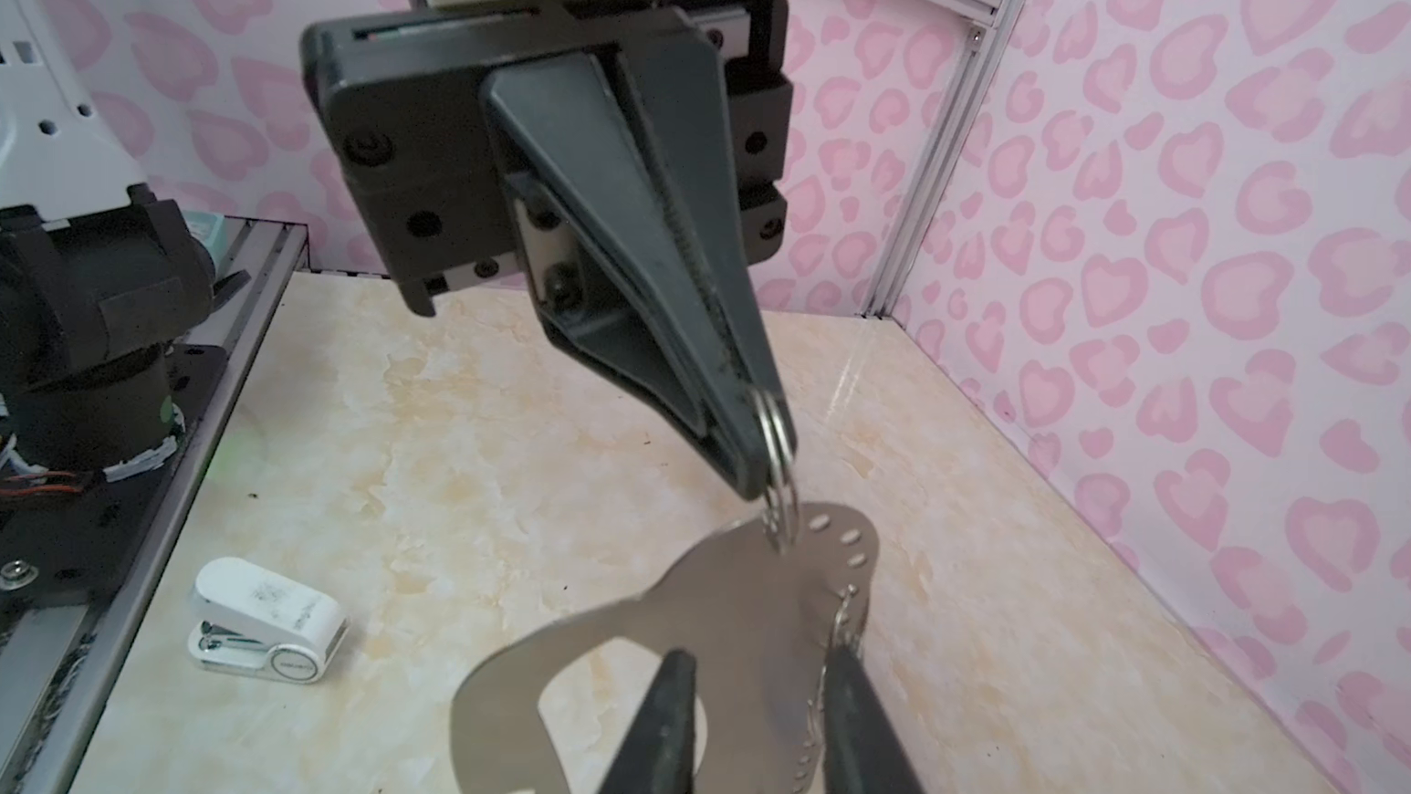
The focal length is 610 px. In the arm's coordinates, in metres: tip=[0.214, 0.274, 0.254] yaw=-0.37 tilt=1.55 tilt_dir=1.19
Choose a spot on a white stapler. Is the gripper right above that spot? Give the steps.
White stapler: pixel (273, 627)
Where the gripper would land: below the picture
Gap right in the picture ≈ -0.170 m
Gap up in the picture ≈ 0.134 m
Picture right, in the arm's axes = (cos(yaw), sin(yaw)) = (cos(-0.37), sin(-0.37)) = (0.932, -0.362)
Picture up, in the arm's axes = (-sin(yaw), cos(yaw)) = (0.362, 0.932)
Move = gap right · picture right + gap up · picture up = -0.170 · (0.932, -0.362) + 0.134 · (0.362, 0.932) = (-0.110, 0.186) m
New position = tip + move = (0.214, 0.274) + (-0.110, 0.186) = (0.104, 0.460) m
Length of the move = √((-0.110)² + 0.186²) = 0.216 m
Lined up (within 0.02 m)? 0.216 ≥ 0.02, so no
